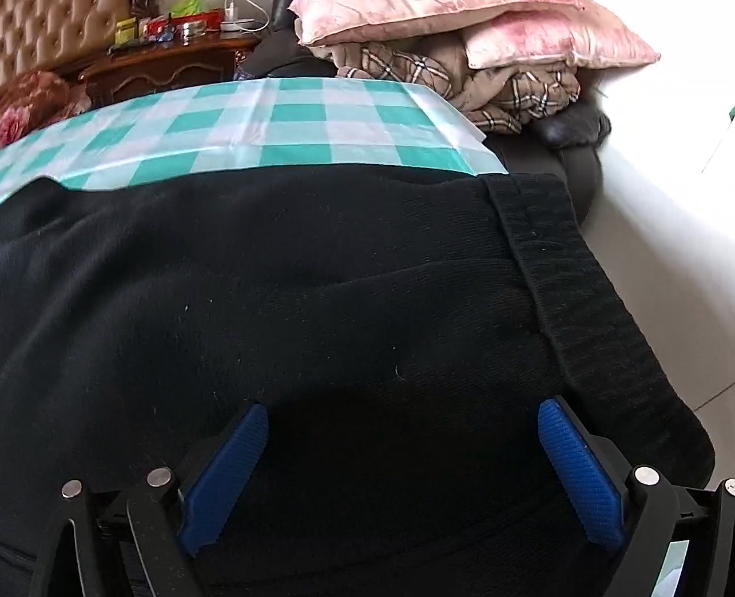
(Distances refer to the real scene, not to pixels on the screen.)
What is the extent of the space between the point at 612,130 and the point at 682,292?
17.21 inches

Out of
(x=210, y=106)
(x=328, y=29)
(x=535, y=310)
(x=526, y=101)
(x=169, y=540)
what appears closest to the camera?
(x=169, y=540)

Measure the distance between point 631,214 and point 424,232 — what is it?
806mm

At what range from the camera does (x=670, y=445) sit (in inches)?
3.47

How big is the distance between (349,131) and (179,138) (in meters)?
0.163

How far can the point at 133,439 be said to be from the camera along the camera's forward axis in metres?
0.099

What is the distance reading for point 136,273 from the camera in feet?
0.437

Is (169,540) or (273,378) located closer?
(169,540)

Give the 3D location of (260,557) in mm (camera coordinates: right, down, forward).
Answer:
(-36, 79, 85)

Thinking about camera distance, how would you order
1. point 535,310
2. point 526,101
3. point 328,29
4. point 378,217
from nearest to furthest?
1. point 535,310
2. point 378,217
3. point 328,29
4. point 526,101

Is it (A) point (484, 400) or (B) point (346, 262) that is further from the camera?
(B) point (346, 262)

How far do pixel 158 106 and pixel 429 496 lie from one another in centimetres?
47.7

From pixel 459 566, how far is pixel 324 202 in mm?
150

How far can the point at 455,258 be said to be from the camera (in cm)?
13.7

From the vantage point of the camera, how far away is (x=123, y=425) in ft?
0.333

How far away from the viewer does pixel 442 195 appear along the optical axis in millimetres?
154

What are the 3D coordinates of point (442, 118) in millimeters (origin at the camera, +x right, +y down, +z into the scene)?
(77, -197, 344)

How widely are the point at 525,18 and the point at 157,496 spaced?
813 millimetres

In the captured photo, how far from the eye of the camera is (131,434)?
100 millimetres

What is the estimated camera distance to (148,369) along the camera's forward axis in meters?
0.112

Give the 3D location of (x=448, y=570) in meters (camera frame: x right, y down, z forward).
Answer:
(0.022, 0.084, 0.083)

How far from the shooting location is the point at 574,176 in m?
0.678
